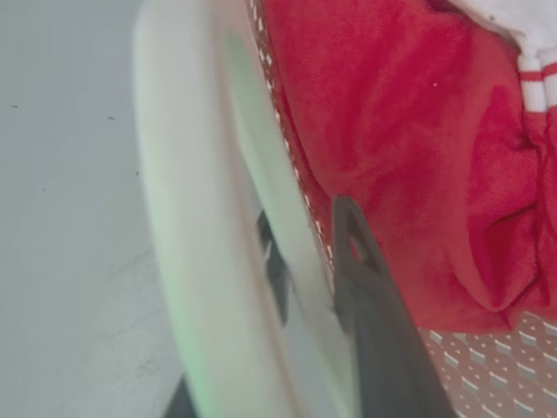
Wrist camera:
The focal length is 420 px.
farther item, the spot at pixel <71, 113> vs the spot at pixel <415, 218>:
spot at pixel <71, 113>
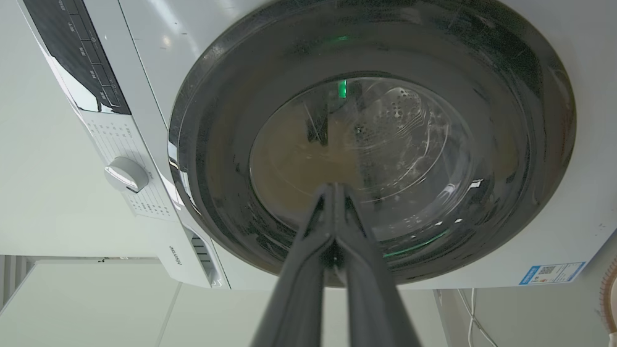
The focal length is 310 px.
farther item, the spot at pixel <403, 180> vs the spot at pixel <562, 93>:
spot at pixel <403, 180>
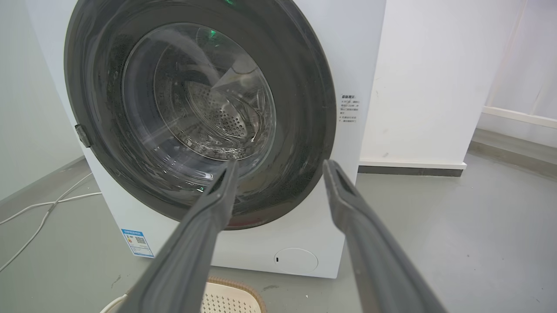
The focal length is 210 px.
farther item, the spot at pixel <217, 70> vs the spot at pixel <474, 215>:
spot at pixel <474, 215>
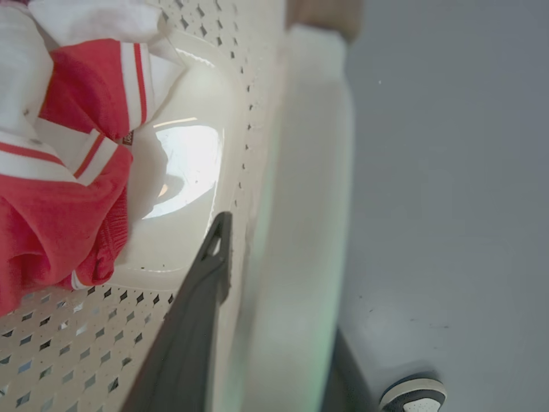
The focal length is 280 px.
farther item, the spot at pixel <432, 371> vs the spot at pixel <394, 192>:
spot at pixel <432, 371>
